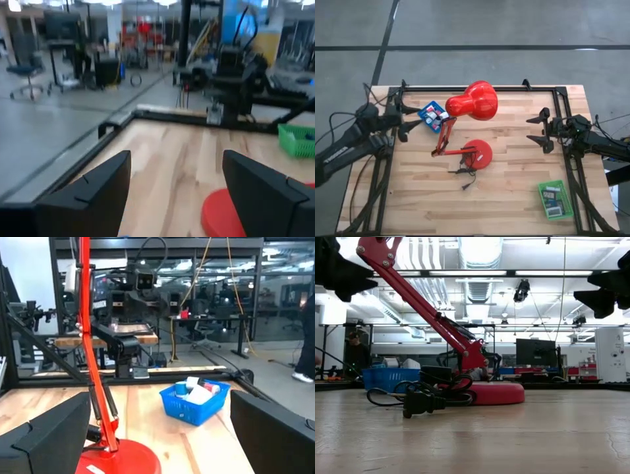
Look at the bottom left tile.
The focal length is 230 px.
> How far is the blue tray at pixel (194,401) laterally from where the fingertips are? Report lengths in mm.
98 millimeters to the right
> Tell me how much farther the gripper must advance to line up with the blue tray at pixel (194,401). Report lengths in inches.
13.6 inches
